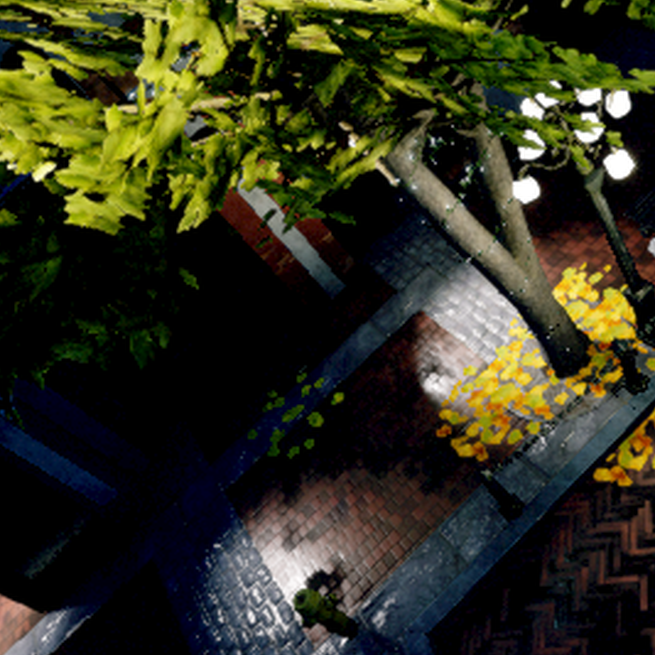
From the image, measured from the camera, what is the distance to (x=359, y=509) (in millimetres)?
9823

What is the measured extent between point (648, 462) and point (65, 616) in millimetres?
8206

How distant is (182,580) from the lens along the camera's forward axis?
35.4ft

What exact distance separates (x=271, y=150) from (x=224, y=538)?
773 cm

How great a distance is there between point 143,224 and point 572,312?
6.34 metres

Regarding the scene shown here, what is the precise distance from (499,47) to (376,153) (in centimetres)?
315

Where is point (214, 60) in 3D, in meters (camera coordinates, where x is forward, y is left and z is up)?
(3.54, 0.45, 1.16)

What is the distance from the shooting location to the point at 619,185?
10.7 metres

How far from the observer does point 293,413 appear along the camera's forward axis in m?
11.6

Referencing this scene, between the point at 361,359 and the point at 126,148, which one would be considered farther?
the point at 361,359

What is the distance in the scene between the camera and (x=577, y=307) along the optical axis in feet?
31.8

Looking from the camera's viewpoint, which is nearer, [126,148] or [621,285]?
[126,148]

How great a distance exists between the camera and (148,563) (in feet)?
37.4

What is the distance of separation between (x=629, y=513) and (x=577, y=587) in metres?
0.93

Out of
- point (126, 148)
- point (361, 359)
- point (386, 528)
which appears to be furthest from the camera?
point (361, 359)

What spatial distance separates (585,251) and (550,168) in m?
3.65

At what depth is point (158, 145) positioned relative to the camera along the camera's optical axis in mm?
3349

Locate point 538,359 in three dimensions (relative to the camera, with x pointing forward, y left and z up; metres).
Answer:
(9.56, -2.69, -0.40)

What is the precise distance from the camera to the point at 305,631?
9163 millimetres

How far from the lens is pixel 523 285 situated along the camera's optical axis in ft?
26.9

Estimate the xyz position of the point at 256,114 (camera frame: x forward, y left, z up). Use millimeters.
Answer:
(4244, 332, 1119)

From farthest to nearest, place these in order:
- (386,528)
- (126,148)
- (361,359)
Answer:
(361,359)
(386,528)
(126,148)

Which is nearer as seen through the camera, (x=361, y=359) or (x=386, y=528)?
(x=386, y=528)
